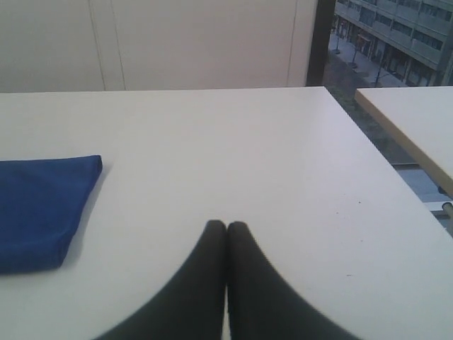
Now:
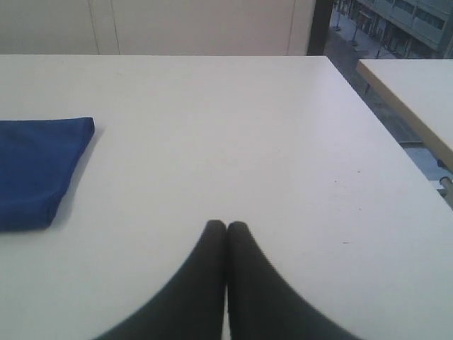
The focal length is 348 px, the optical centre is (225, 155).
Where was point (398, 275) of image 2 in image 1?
[399, 307]
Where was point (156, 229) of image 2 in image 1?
[163, 266]
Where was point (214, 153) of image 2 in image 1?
[218, 187]
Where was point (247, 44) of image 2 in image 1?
[248, 74]
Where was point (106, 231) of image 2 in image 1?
[114, 269]
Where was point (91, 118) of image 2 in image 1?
[99, 156]
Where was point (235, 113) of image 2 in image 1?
[237, 146]
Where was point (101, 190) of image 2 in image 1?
[109, 227]
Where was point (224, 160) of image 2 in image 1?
[227, 194]
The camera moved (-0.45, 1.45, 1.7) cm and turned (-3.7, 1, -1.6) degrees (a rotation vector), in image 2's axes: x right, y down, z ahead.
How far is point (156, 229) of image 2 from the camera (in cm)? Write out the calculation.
Same point in image 1: (163, 266)
Lens distortion: small
Without the rotation = (163, 266) rotated by (3.7, -1, 1.6) degrees = (155, 240)
Disparity in y = 240 - 229 = 11 px
Pixels from centre = 240 - 155 = 85 px
Depth = (focal length · move down - pixels from centre · move ahead) / disparity = (348 · 1.45 - 85 · 1.7) / 11 = (504.6 - 144.5) / 11 = 360.1 / 11 = 32.7 cm
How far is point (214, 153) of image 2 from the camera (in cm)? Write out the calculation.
Same point in image 1: (218, 187)
Lens distortion: small
Without the rotation = (218, 187) rotated by (3.7, -1, 1.6) degrees = (211, 164)
Disparity in y = 164 - 153 = 11 px
Pixels from centre = 164 - 155 = 9 px
Depth = (focal length · move down - pixels from centre · move ahead) / disparity = (348 · 1.45 - 9 · 1.7) / 11 = (504.6 - 15.3) / 11 = 489.3 / 11 = 44.5 cm
